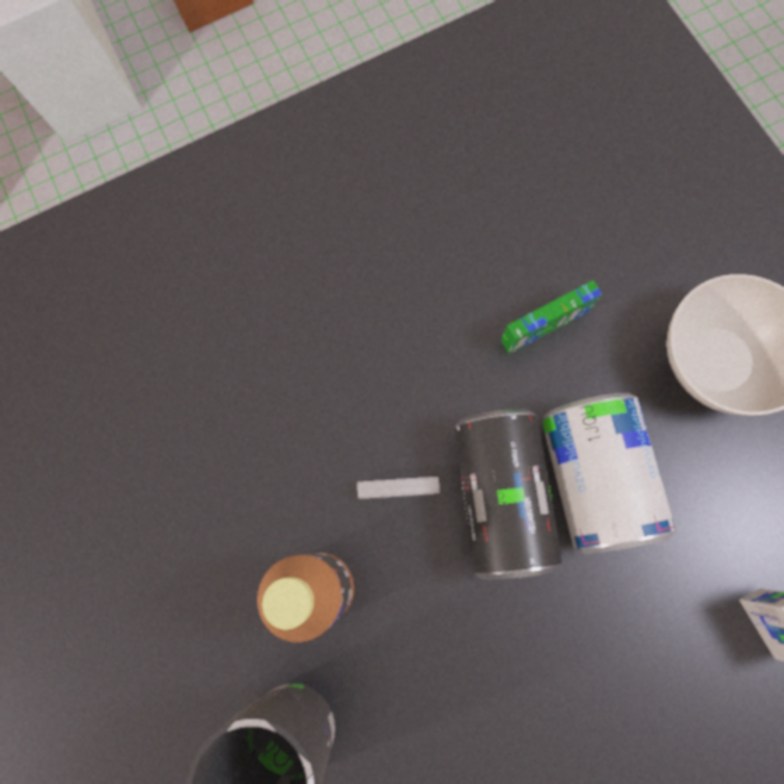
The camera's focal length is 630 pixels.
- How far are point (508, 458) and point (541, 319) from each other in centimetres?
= 12
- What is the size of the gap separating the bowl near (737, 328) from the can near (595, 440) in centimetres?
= 4
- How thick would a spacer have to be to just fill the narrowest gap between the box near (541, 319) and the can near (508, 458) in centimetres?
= 6
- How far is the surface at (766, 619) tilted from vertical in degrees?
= 0
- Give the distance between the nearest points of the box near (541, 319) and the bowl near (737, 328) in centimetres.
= 6
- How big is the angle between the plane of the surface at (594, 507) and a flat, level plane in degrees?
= 39
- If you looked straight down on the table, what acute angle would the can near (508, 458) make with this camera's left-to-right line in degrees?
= 83
